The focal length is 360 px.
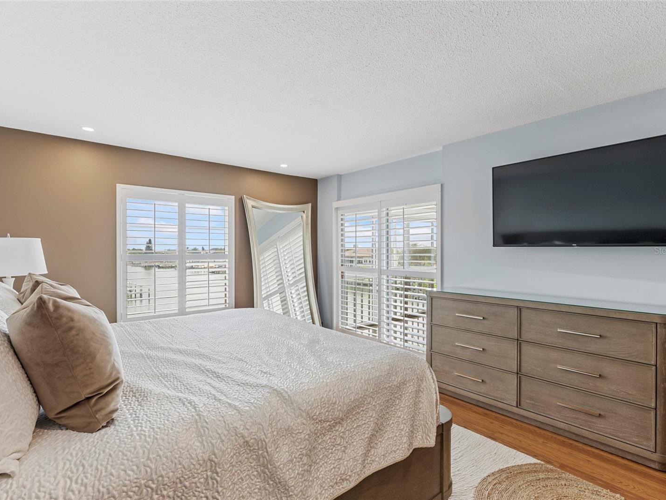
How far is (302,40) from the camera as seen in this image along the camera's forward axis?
5.97 feet

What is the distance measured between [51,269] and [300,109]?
2.70 m

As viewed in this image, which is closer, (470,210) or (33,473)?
(33,473)

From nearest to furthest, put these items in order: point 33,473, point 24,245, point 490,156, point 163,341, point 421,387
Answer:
point 33,473
point 421,387
point 163,341
point 24,245
point 490,156

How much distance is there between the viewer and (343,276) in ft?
16.3

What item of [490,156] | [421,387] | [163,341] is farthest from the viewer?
[490,156]

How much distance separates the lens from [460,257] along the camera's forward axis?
3.59 m

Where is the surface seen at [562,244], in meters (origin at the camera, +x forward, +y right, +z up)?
(2.80, 1.76, 0.04)

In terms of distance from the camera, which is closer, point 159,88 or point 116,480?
point 116,480

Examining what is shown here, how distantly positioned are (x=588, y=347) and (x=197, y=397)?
8.07ft

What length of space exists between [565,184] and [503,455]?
1.99m

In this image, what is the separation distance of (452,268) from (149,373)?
2952 millimetres

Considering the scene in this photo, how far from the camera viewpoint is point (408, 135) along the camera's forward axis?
3.35 m

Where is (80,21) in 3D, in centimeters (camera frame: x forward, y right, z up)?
(161, -117, 106)

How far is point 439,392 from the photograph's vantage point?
11.2 feet

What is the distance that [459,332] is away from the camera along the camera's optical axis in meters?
3.11

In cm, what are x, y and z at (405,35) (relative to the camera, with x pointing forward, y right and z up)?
(180, 36, 107)

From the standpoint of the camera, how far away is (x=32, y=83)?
7.19 feet

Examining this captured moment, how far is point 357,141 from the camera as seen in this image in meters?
3.50

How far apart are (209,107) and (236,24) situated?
1.03 meters

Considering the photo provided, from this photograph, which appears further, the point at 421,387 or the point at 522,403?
the point at 522,403

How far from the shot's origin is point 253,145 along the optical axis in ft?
11.7

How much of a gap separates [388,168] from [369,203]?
500 millimetres
